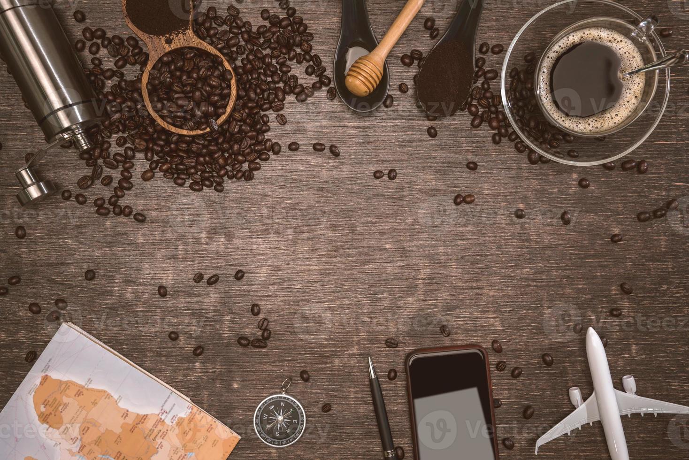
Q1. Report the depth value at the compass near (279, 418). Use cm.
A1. 39.9 cm

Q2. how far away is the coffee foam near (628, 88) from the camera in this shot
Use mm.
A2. 375 mm

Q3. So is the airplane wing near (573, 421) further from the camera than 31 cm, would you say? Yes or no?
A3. yes

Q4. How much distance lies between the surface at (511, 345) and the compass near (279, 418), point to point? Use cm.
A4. 19.7 cm

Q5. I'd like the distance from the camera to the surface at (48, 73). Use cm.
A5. 38.0 cm

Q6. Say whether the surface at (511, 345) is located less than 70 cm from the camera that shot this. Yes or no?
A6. yes

